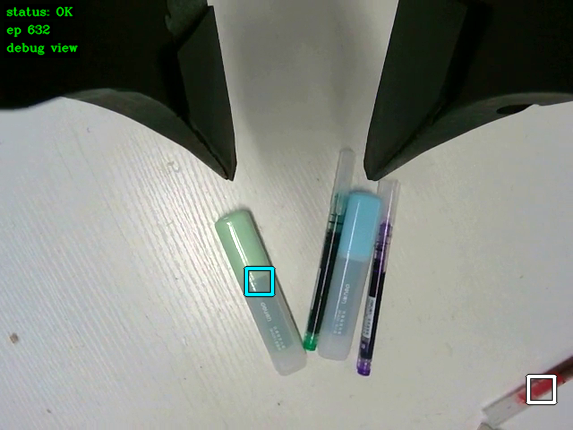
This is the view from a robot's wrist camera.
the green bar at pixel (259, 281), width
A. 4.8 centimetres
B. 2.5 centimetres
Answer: B
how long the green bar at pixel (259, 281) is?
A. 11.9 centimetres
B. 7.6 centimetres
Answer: A
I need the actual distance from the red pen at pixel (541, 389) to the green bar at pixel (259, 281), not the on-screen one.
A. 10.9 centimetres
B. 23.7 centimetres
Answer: B
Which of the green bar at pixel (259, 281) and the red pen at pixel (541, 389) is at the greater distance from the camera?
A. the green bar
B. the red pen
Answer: B
